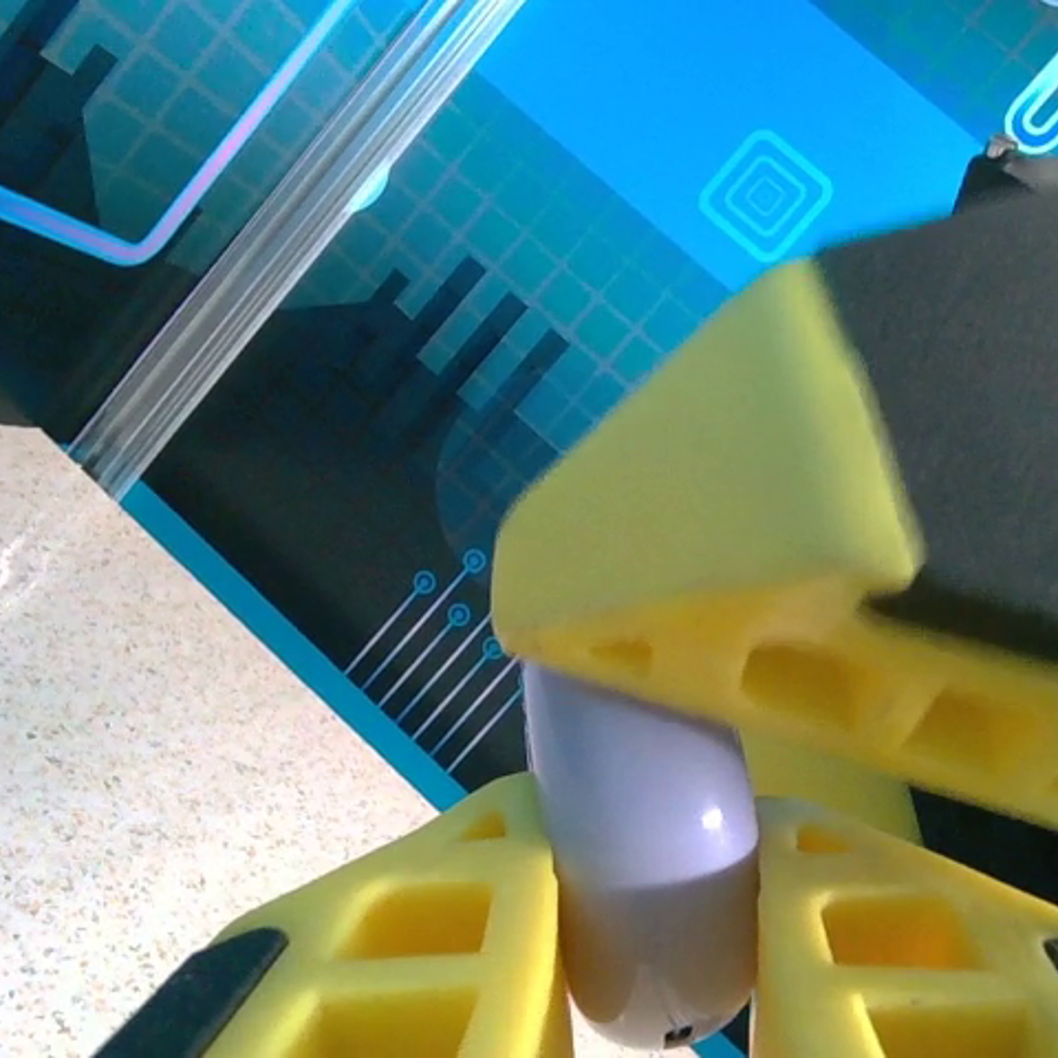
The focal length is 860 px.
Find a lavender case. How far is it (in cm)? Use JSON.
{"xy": [640, 794], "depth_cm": 7.2}
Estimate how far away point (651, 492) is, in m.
0.066
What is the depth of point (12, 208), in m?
0.479
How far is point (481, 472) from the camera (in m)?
0.651
